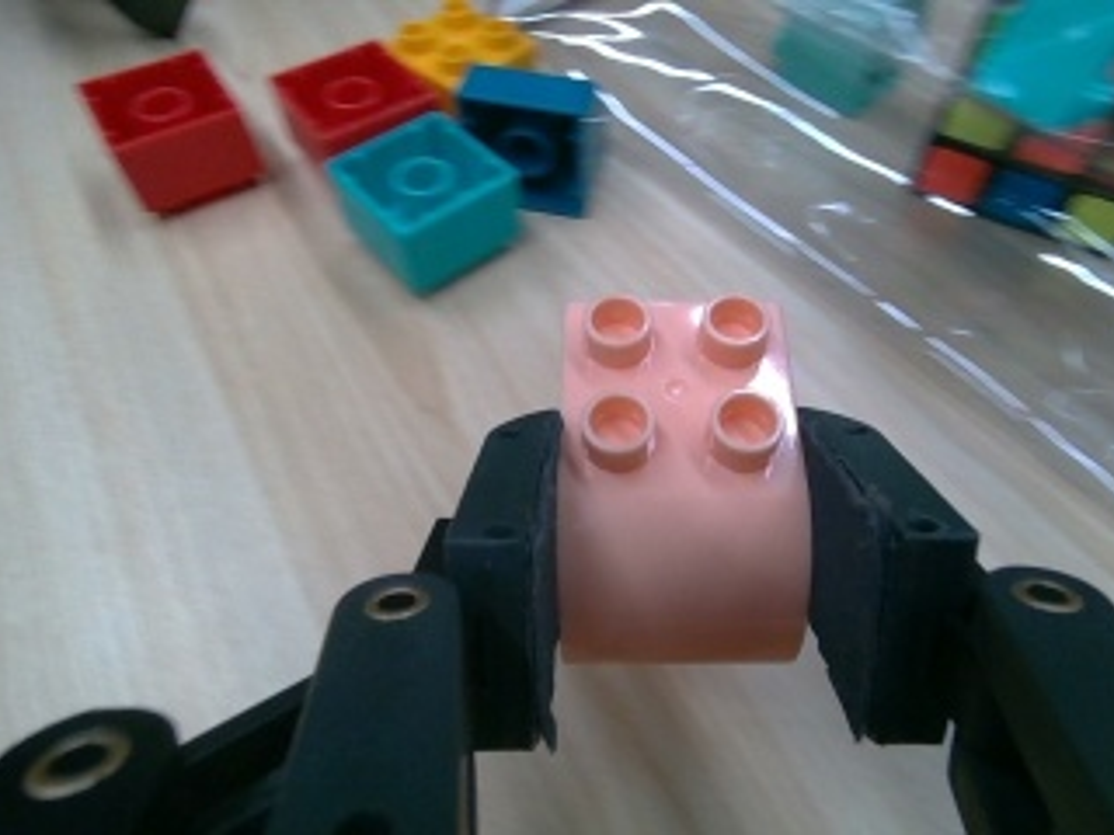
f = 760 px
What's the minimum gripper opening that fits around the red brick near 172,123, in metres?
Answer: 0.03 metres
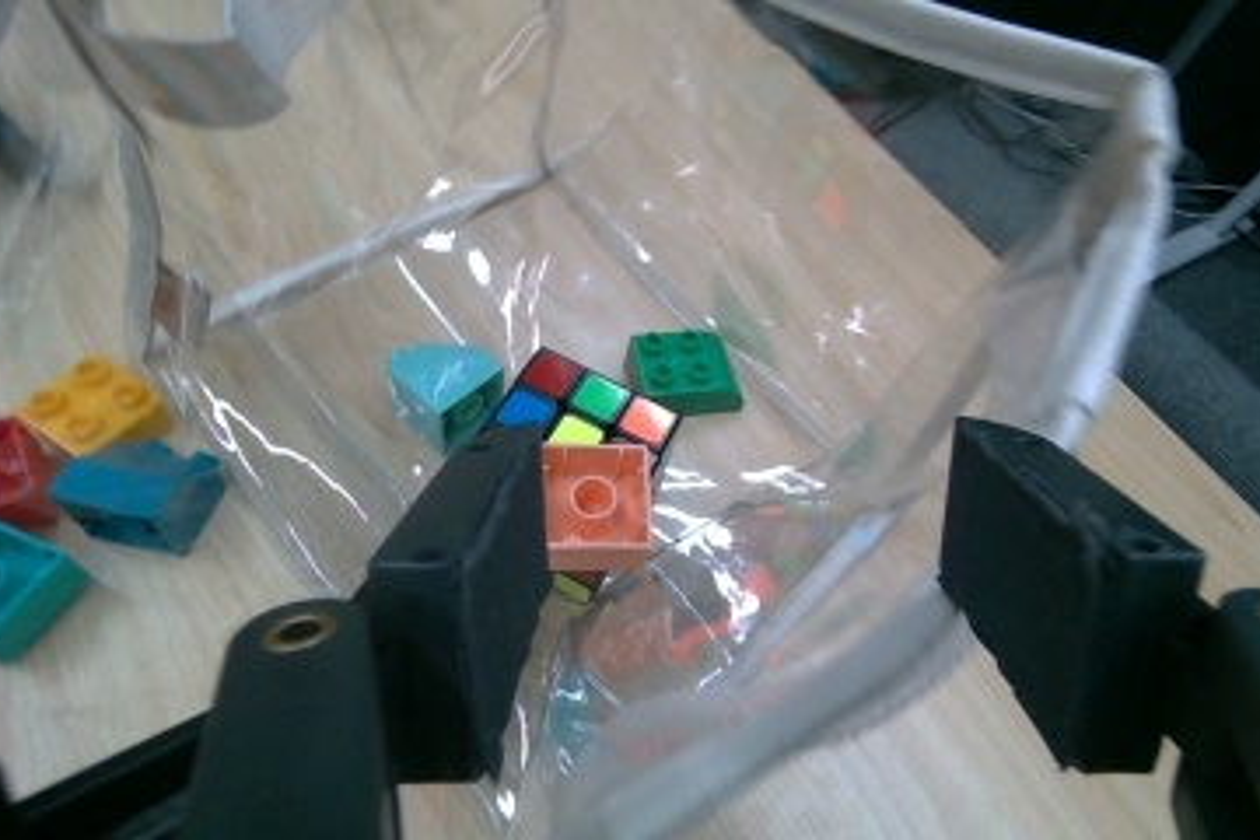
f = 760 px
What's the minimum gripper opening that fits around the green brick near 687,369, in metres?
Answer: 0.05 metres
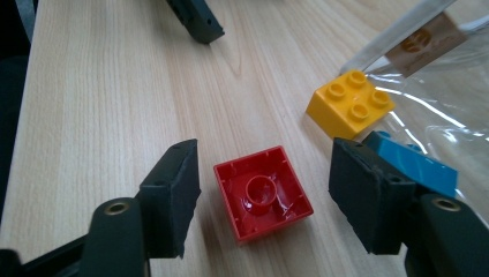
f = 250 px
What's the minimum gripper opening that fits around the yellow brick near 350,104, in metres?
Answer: 0.04 metres
